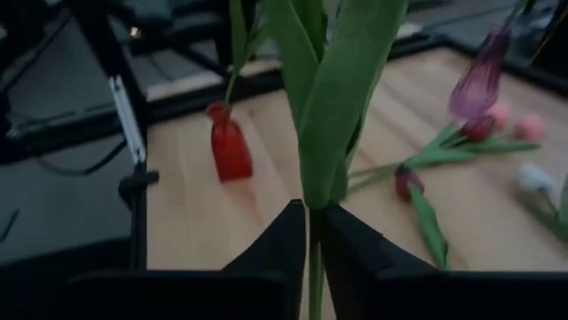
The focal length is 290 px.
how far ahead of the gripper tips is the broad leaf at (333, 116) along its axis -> Around 0.7cm forward.
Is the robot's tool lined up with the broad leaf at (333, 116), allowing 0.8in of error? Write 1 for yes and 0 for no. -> 0
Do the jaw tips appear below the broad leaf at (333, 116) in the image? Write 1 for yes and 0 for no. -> 1.
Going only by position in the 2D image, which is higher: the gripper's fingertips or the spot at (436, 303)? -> In the 2D image, the gripper's fingertips appear higher than the spot at (436, 303).
